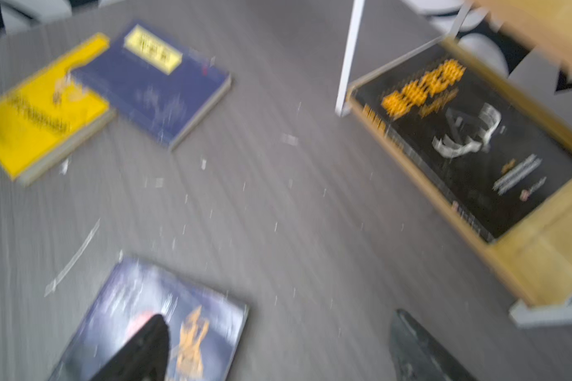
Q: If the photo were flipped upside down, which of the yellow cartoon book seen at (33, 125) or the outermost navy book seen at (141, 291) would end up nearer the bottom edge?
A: the yellow cartoon book
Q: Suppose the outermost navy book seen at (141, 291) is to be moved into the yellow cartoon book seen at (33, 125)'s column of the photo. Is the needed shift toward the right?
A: no
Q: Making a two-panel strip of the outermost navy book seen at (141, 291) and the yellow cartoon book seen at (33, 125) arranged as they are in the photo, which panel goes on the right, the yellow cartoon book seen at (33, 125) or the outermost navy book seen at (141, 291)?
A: the outermost navy book
